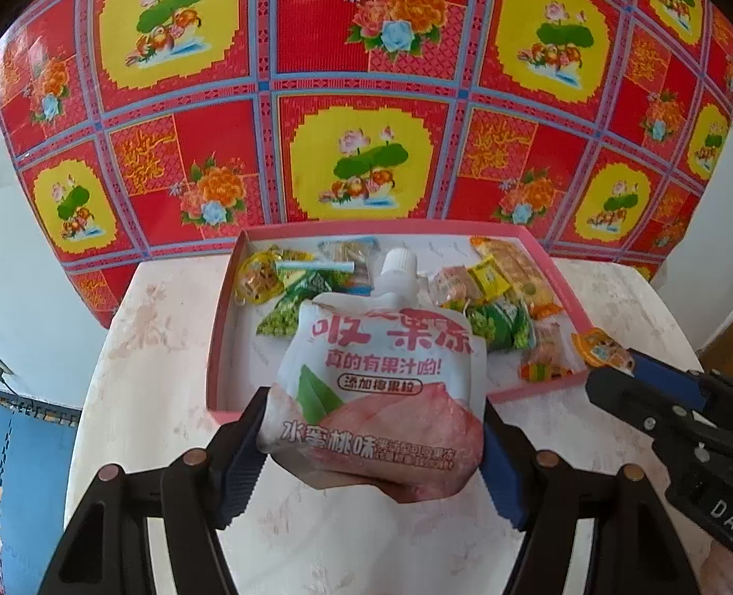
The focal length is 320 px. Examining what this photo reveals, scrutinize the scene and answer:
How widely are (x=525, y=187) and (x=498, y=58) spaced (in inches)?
5.12

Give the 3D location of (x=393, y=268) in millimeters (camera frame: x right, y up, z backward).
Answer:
(11, 13, -136)

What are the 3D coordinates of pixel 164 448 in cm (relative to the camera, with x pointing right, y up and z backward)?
(-13.2, -9.6, -16.1)

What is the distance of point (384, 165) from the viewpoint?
24.8 cm

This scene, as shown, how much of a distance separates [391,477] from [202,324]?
205 millimetres

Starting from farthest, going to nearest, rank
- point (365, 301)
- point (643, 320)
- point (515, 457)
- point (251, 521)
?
point (643, 320) → point (251, 521) → point (365, 301) → point (515, 457)

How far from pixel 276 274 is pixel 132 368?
14.0 cm

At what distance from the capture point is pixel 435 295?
0.255 m

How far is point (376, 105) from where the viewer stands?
0.687 ft

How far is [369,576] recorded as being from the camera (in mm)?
123

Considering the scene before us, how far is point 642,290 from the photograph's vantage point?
0.301m

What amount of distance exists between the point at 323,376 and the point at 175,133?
231 millimetres

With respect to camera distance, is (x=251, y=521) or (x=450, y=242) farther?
(x=450, y=242)

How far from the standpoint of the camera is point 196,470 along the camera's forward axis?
2.52 inches

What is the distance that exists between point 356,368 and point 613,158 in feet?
1.115

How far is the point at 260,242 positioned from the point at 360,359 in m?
0.213

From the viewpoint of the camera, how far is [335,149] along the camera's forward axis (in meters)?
0.233

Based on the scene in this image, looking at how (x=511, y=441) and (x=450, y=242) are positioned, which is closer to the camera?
(x=511, y=441)

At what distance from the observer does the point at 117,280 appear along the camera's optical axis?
0.287 meters

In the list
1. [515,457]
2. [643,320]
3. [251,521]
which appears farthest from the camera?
[643,320]

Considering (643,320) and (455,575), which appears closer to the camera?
(455,575)

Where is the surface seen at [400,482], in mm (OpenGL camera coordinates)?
(10, -54, -83)

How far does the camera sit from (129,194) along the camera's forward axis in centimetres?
22.2
